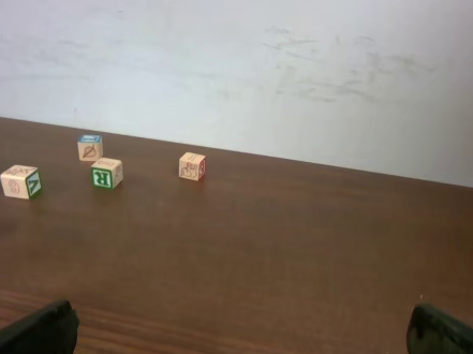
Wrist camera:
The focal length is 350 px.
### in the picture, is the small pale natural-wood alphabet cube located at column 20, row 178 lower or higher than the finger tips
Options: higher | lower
higher

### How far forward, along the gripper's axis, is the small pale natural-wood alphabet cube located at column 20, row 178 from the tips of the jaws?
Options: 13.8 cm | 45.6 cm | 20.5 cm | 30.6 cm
30.6 cm

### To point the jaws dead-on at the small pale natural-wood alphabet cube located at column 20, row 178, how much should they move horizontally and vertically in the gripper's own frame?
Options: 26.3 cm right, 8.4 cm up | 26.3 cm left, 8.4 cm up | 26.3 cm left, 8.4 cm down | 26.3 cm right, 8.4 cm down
26.3 cm left, 8.4 cm down

